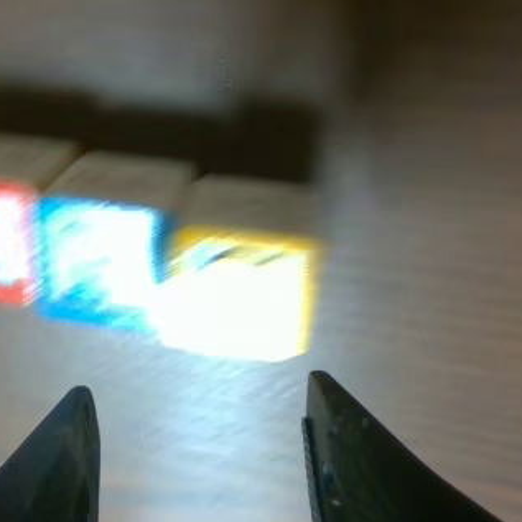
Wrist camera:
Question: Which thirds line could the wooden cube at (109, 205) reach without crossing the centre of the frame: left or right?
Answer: Left.

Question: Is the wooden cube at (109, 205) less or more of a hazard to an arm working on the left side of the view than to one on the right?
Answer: More.

